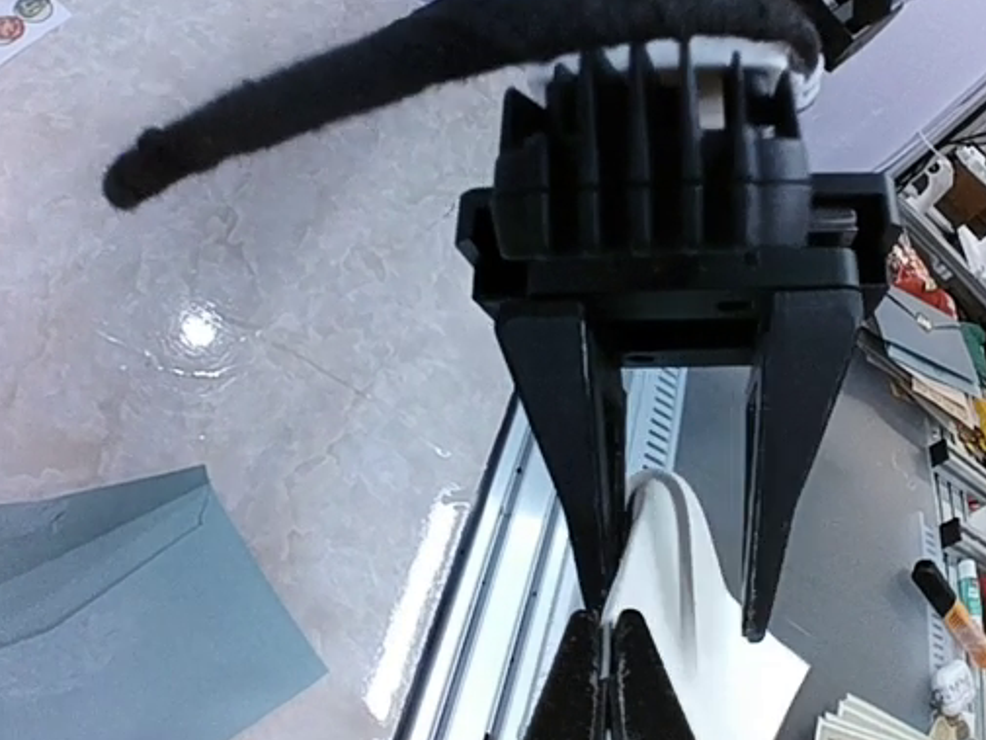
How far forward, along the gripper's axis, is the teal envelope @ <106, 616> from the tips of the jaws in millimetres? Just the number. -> 84
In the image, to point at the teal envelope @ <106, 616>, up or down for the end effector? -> down
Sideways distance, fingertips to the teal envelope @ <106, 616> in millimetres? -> 222 left
